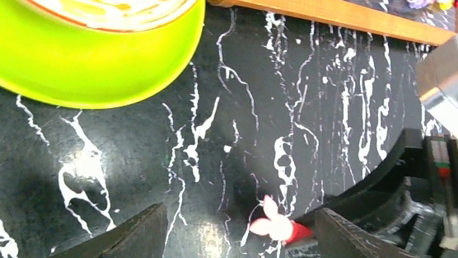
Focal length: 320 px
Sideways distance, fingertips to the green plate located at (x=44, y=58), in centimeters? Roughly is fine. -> Close to 10 cm to the left.
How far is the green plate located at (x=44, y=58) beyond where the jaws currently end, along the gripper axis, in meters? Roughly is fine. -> 0.07 m in the pointing direction.
